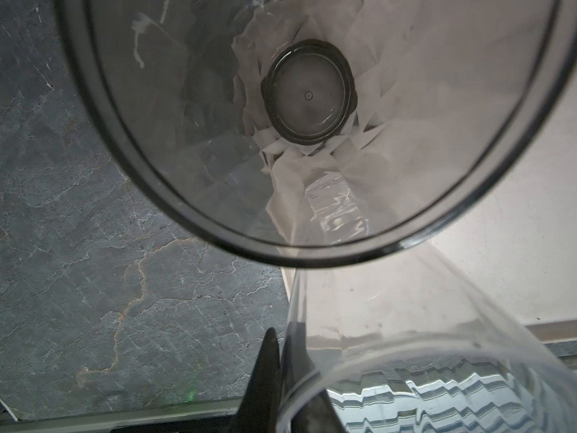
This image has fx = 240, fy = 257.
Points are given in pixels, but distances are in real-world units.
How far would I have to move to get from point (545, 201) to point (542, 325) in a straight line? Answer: 4.1 inches.
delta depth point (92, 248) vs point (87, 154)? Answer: 1.2 inches.
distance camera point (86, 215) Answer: 8.6 inches.
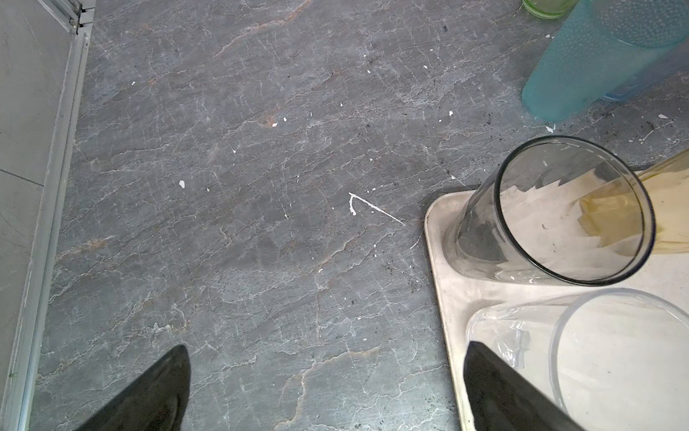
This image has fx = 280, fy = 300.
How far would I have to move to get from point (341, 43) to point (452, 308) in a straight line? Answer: 13.1 inches.
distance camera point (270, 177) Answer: 12.9 inches.
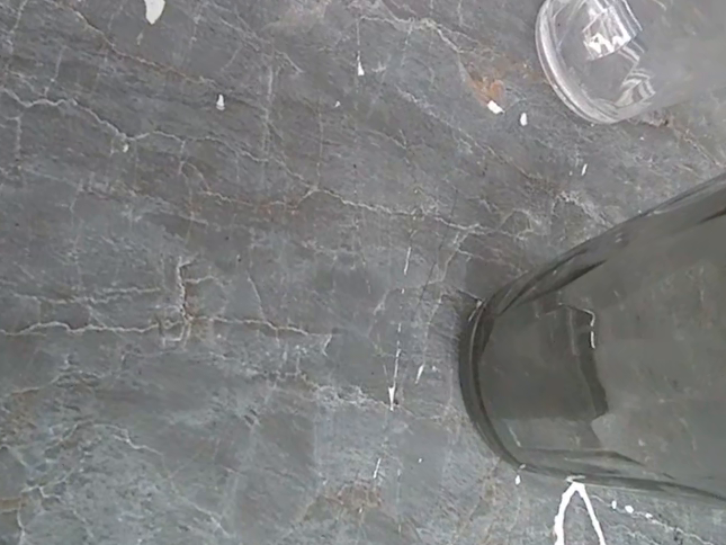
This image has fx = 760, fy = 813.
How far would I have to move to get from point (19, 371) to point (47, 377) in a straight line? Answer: 0.3 inches.
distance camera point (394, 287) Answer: 9.9 inches.
